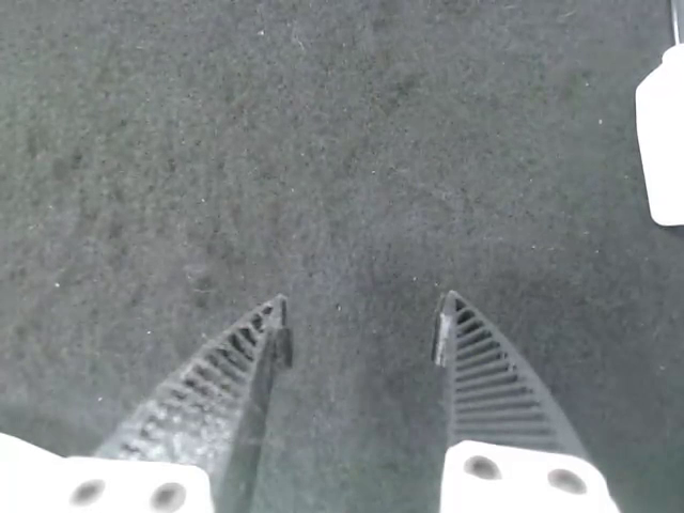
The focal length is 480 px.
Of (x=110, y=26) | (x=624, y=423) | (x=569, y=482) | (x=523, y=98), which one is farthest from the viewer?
(x=110, y=26)

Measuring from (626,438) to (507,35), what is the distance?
134 mm

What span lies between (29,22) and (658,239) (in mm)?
241

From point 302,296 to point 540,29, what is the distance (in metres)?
0.123

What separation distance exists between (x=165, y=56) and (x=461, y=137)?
11.3 centimetres

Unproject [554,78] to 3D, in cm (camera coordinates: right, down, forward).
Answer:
(7.3, -5.7, 16.4)

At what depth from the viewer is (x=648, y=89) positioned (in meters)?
0.154

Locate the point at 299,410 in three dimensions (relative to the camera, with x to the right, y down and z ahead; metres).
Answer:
(-0.011, 0.050, 0.151)

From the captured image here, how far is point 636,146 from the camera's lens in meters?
0.157

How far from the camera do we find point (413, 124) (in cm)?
16.6

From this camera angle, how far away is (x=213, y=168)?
6.73 inches

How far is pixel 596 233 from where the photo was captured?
15.3 centimetres

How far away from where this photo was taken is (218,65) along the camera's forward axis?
7.04 inches

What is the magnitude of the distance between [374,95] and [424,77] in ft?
0.060

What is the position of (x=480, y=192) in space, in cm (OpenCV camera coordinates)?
(4.7, -1.8, 15.9)

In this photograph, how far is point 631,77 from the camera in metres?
0.162

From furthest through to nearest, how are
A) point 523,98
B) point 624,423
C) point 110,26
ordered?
point 110,26, point 523,98, point 624,423

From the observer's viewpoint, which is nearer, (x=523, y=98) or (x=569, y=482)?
(x=569, y=482)

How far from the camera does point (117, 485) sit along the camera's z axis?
0.238 feet

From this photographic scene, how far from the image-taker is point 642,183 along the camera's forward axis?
154 mm

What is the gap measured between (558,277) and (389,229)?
0.178 ft

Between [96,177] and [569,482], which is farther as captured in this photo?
[96,177]

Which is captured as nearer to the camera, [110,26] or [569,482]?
[569,482]
